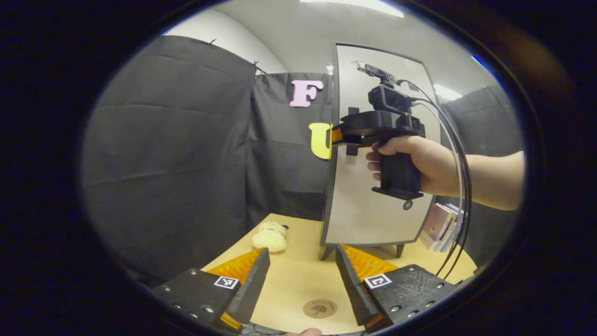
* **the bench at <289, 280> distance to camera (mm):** 385
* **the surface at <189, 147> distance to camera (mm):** 703
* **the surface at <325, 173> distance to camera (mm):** 1062
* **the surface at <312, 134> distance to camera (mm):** 1096
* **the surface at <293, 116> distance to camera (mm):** 1114
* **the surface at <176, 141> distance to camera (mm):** 614
